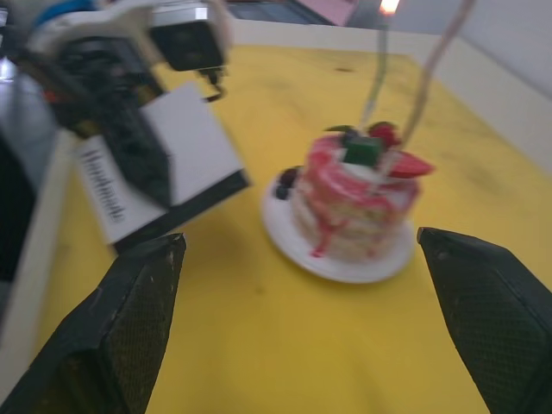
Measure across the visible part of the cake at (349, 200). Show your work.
Real span ≈ 9.7 cm
Endpoints: (320, 256), (388, 126)
Apparent span = √((388 - 320)² + (256 - 126)²) = 147 px
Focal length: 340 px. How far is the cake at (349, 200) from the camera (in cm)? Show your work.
Distance = focal length · real span / apparent span = 340 · 9.7 / 147 = 22.4 cm
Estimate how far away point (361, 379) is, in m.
0.190
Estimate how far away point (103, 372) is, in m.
0.058
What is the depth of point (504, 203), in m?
0.333
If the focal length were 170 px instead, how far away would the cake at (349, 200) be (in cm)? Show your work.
Distance = focal length · real span / apparent span = 170 · 9.7 / 147 = 11.2 cm
